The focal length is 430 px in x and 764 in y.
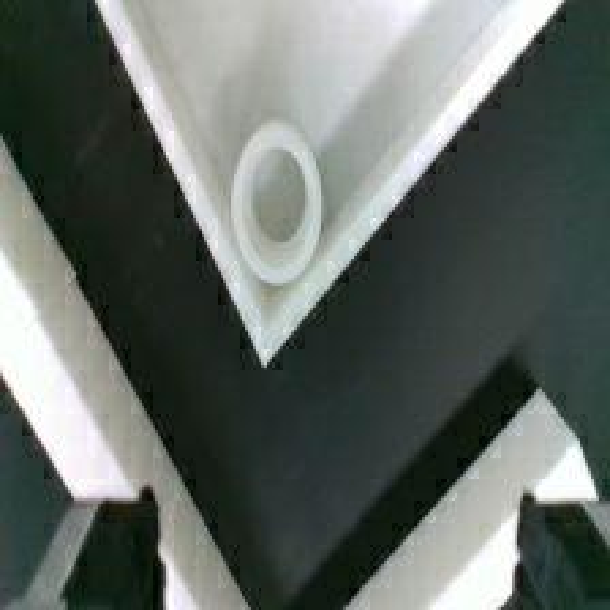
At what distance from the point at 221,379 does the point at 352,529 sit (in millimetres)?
76

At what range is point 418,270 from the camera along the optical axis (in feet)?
0.624

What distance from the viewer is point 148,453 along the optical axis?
0.608 feet

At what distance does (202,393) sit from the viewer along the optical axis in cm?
19.5

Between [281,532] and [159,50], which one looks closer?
[159,50]

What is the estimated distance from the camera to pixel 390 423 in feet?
0.663

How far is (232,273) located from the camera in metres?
0.154

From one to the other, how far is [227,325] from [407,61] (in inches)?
3.88

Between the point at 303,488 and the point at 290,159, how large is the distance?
0.291 ft

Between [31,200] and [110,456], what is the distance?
68mm

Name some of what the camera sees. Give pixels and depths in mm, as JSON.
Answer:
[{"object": "tray", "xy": [355, 83], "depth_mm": 174}, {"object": "round socket", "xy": [276, 200], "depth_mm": 180}]

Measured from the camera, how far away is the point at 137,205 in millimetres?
180

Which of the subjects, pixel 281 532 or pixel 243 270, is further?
pixel 281 532

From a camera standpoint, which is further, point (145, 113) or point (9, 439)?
point (9, 439)

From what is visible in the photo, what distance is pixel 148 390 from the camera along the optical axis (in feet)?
0.635

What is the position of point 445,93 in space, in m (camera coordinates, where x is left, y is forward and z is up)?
(-0.050, 0.159, 0.043)

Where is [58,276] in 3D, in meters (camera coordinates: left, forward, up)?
(0.101, 0.174, 0.005)

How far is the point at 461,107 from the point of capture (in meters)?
0.144
